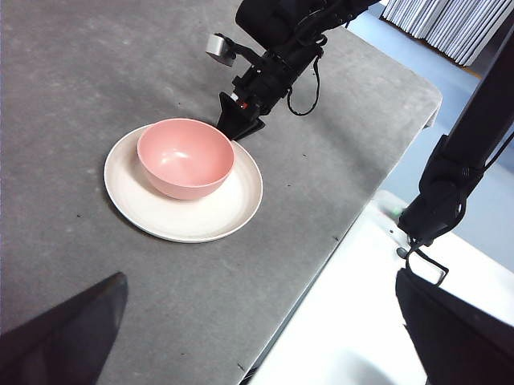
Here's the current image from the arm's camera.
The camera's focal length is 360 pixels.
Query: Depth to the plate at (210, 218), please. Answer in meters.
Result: 0.462 meters
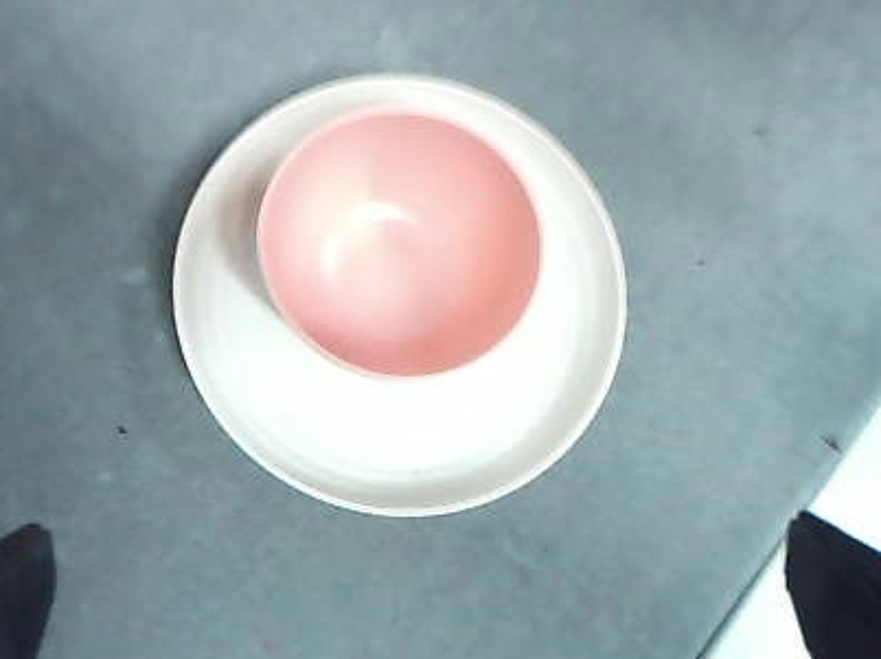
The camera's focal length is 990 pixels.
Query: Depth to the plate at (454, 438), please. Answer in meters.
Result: 0.443 meters
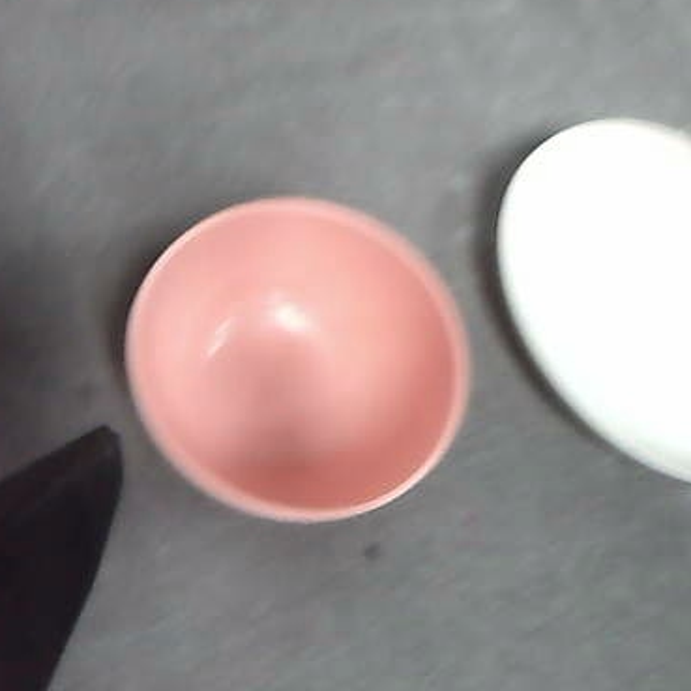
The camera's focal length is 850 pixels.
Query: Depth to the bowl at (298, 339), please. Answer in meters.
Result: 0.349 meters
